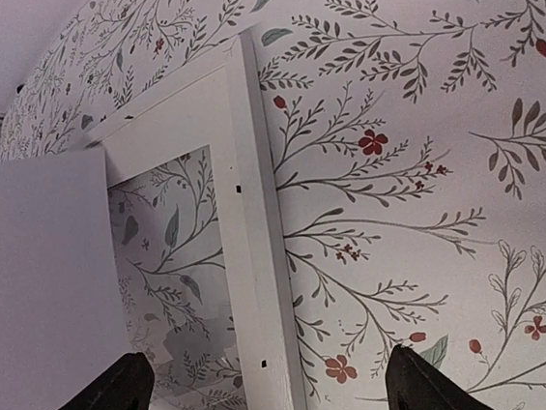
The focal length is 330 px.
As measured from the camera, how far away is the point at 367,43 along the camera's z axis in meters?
0.164

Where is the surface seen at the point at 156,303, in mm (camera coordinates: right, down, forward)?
(-97, 82, 255)

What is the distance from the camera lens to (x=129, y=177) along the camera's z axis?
0.905 feet

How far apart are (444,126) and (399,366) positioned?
4.44 inches

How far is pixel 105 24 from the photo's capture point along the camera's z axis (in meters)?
0.327

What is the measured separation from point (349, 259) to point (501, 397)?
115 mm

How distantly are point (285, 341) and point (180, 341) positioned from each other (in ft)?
0.352

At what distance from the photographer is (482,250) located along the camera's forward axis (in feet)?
0.437

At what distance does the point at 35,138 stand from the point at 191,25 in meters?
0.394

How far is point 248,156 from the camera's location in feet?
0.632

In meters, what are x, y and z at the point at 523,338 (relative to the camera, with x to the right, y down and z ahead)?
(0.121, 0.064, 0.119)

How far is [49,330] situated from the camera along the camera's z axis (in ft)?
0.573

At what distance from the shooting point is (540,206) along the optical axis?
0.118 m

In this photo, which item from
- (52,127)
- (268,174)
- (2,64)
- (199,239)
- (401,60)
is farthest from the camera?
(2,64)

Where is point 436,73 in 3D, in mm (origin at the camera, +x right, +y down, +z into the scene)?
(83, -67, 145)

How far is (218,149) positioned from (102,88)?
0.677 ft

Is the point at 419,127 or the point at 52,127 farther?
the point at 52,127

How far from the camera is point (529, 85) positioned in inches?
4.67

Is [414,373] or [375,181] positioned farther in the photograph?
[375,181]

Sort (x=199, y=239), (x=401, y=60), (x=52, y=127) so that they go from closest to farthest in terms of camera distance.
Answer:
1. (x=401, y=60)
2. (x=199, y=239)
3. (x=52, y=127)

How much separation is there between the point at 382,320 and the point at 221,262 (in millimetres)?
109

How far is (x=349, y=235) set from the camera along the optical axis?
0.170 meters

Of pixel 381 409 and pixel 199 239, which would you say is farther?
pixel 199 239
